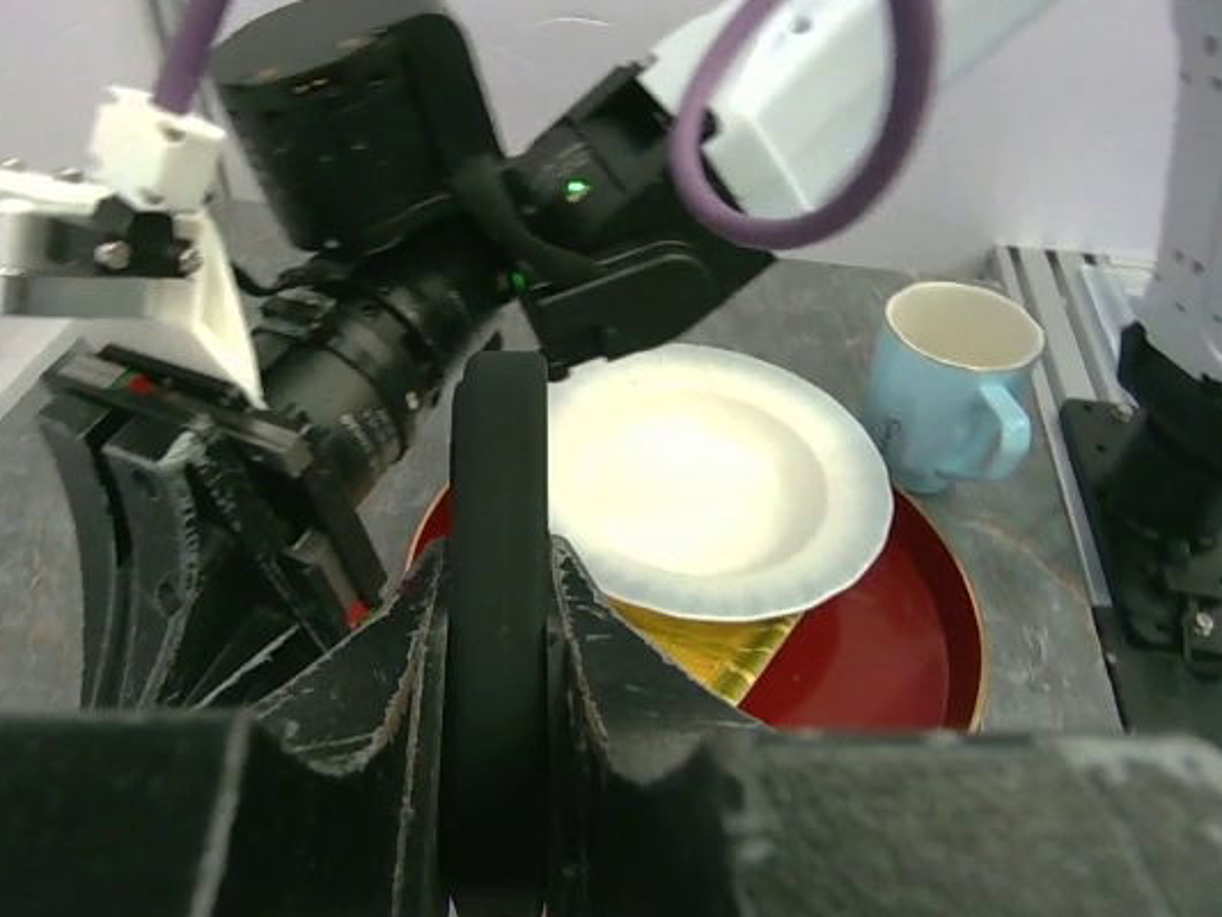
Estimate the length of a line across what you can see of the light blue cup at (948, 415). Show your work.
Real size ≈ 12.3 cm
Opposite edges: (937, 492), (967, 286)
Size in the image = √((967 - 937)² + (492 - 286)²) = 208 px
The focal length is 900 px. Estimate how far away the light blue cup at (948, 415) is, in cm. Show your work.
Distance from the camera = focal length × real size / size in the image = 900 × 12.3 / 208 = 53.2 cm
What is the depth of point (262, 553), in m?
0.23
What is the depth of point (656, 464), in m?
0.53
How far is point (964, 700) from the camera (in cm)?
43.3
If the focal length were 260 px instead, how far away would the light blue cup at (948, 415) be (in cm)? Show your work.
Distance from the camera = focal length × real size / size in the image = 260 × 12.3 / 208 = 15.4 cm
